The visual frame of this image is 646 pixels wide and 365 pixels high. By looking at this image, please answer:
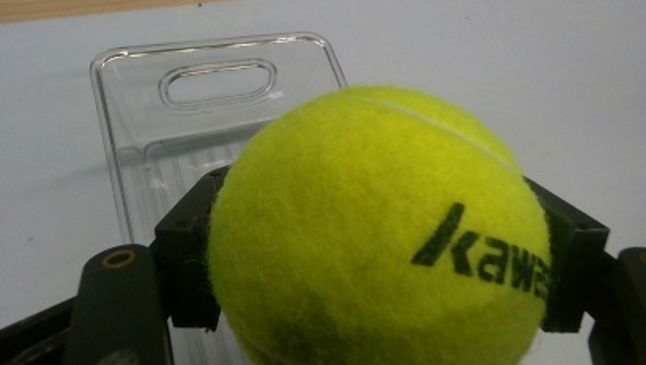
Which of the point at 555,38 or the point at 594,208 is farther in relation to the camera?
the point at 555,38

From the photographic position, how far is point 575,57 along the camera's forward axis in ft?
1.10

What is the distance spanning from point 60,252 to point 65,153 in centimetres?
5.8

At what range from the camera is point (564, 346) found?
22.2 centimetres

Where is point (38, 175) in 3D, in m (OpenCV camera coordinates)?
(-0.160, -0.004, 0.191)

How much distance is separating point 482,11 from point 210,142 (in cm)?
28.5

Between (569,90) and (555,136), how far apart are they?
6.1 centimetres

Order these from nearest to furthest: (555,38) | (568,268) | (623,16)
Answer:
(568,268), (555,38), (623,16)

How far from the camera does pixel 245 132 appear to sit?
0.744 ft

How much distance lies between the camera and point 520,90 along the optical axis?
29.9 cm

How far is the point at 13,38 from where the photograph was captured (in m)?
0.21

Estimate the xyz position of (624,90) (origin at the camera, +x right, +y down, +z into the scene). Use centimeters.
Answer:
(29.9, -9.1, 33.5)

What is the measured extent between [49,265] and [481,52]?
0.35 metres

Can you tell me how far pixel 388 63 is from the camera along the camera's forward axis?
274 millimetres

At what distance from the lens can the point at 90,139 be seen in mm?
204

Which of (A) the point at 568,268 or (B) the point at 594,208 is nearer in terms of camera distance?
(A) the point at 568,268

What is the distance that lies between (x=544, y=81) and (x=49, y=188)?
0.39 m

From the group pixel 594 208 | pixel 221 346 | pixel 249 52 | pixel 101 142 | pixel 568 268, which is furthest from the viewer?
pixel 594 208

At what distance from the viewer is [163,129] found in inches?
8.47

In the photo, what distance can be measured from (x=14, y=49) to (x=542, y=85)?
40.3 centimetres

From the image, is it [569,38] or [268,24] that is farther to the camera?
[569,38]

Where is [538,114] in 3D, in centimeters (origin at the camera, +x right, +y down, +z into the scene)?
(18.7, -6.0, 29.4)

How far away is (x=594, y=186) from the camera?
0.28 metres
